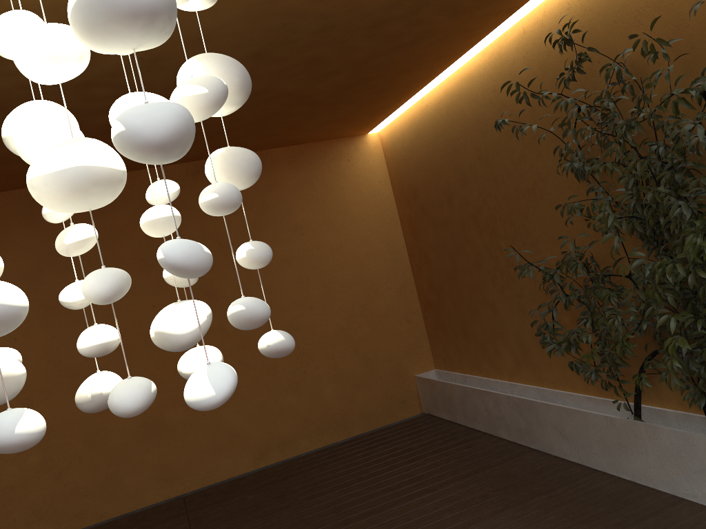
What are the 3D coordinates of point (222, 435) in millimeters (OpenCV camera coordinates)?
(-1226, 1607, 5736)

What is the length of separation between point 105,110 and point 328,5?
1678mm

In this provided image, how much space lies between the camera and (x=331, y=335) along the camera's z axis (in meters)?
6.17

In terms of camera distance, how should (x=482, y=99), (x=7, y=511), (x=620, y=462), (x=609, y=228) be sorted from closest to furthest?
(x=609, y=228) < (x=620, y=462) < (x=482, y=99) < (x=7, y=511)

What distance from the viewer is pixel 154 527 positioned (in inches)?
191

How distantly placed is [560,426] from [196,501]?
3100 millimetres

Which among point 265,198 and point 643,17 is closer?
point 643,17

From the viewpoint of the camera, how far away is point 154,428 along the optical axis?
555 centimetres

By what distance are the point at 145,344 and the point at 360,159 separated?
9.27 feet

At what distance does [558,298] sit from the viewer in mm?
3634

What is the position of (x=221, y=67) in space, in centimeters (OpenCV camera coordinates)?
(-26, -39, 122)

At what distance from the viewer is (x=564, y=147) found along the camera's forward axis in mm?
3948

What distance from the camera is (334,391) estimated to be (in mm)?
6124

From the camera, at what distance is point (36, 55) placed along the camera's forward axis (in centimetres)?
97

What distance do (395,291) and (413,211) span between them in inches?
34.7

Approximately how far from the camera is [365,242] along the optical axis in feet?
20.9

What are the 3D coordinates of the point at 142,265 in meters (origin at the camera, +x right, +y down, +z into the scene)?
(-1.94, 0.01, 5.63)

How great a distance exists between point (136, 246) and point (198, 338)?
4795mm

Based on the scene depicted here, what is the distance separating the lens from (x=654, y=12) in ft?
10.2

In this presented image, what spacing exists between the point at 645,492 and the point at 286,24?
3.29 metres

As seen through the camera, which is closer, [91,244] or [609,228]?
[91,244]

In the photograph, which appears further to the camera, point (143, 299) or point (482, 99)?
point (143, 299)

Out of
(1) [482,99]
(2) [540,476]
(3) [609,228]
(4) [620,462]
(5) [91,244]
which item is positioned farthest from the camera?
(1) [482,99]
